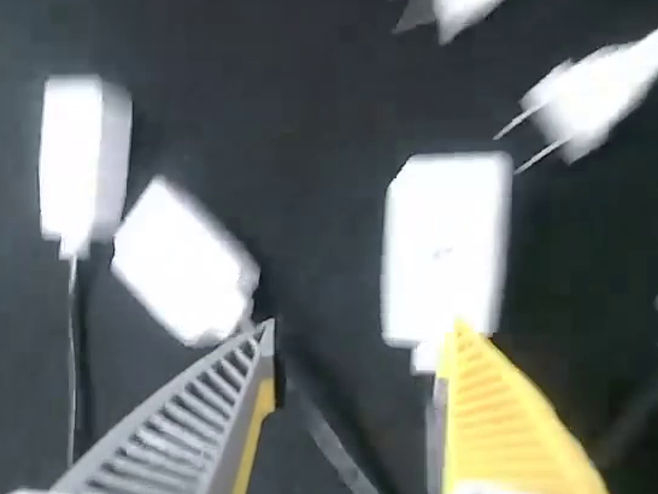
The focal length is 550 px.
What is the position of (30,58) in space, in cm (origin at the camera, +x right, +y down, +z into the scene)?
(-13.0, -8.3, 23.6)

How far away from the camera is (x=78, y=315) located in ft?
0.700

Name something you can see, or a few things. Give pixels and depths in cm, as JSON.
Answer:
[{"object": "white outlet socket", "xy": [446, 250], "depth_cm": 15.1}]

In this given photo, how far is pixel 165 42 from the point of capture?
0.212 m

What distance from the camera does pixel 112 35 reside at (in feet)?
0.728

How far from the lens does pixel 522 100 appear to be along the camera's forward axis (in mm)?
167

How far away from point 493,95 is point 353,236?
0.199 ft

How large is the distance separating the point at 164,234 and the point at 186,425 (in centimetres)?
11.1

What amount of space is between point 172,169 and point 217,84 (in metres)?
0.036

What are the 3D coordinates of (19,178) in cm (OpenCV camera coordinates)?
(-13.3, -2.9, 23.2)

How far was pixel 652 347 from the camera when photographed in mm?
150

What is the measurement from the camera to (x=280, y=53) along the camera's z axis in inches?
7.67

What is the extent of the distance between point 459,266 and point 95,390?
146 mm

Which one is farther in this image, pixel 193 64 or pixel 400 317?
pixel 193 64

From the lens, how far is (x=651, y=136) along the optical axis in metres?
0.155

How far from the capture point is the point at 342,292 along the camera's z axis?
17.9cm

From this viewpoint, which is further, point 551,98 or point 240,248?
point 240,248

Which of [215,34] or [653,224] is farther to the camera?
[215,34]
